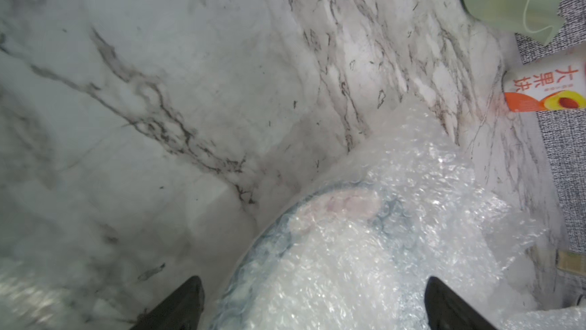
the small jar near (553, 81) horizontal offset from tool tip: 31.6 cm to the right
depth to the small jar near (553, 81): 28.7 cm
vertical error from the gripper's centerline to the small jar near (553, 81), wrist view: 4.1 cm up
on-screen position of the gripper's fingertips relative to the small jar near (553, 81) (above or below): below
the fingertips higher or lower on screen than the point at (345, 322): higher
